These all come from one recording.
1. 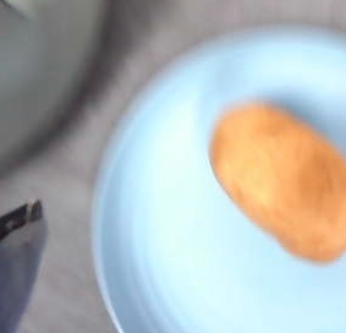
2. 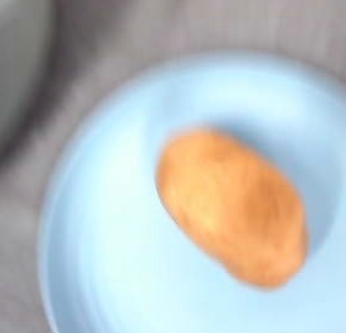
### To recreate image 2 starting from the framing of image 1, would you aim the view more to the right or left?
right

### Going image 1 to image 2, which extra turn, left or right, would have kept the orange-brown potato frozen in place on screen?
left

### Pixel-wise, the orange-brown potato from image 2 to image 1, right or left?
right

